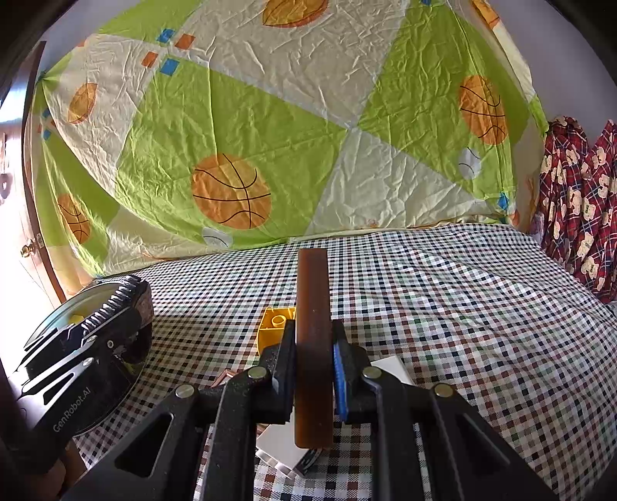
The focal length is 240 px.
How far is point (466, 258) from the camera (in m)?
0.32
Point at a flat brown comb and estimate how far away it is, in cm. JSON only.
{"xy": [313, 339], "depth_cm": 10.0}
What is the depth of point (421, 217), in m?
0.43
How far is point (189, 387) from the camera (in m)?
0.07
